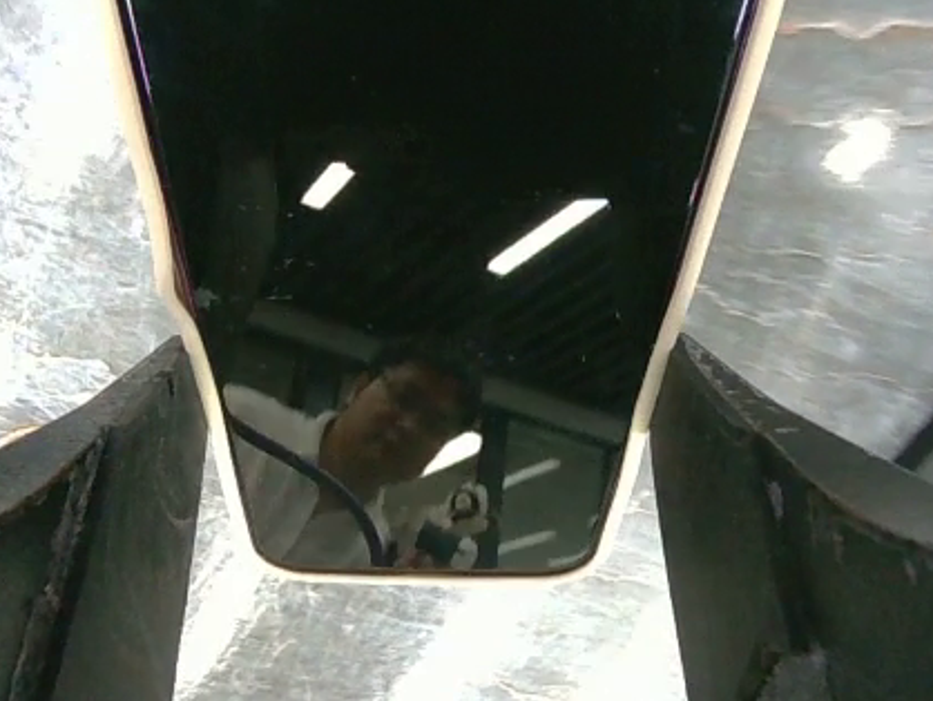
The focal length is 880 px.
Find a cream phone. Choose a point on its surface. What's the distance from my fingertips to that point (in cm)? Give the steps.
Where the fingertips would meet: pixel (438, 358), depth ≈ 14.9 cm
Cream phone: pixel (438, 56), depth ≈ 9.9 cm
Forward = object depth − fingertip depth = 9.9 − 14.9 = -5.0 cm
Right of the fingertips ≈ 0.1 cm
Down from the fingertips ≈ -4.0 cm
Distance = √(forward² + right² + down²) = √((-5.0)² + 0.1² + (-4.0)²) = 6.4 cm
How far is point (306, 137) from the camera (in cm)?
10.6
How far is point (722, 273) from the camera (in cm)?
20.8
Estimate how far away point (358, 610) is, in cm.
24.9
